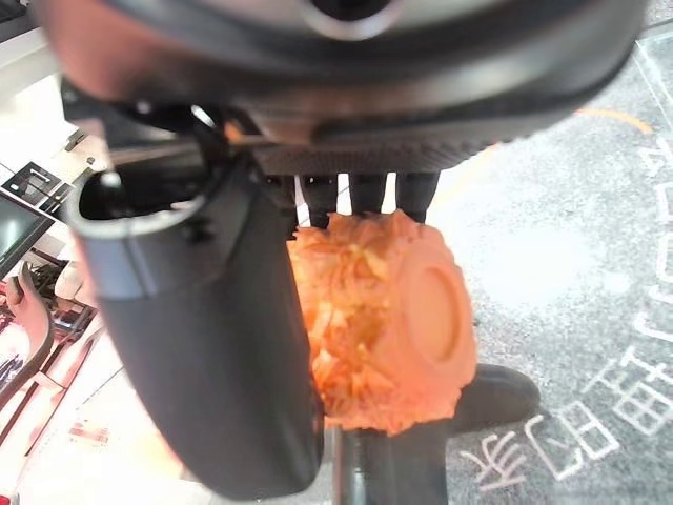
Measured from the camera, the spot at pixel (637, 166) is 6 in away.
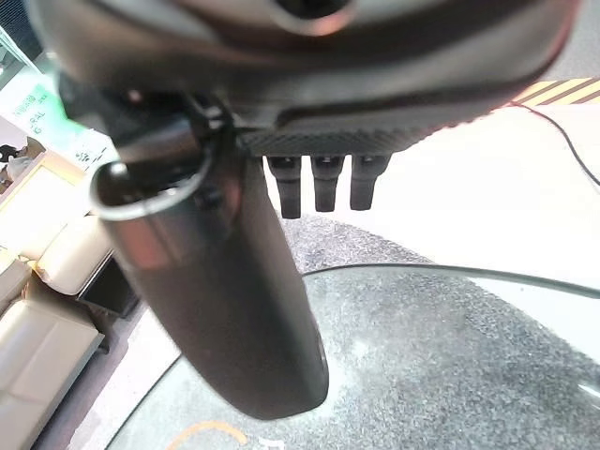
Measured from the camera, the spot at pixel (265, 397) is 3 in away.
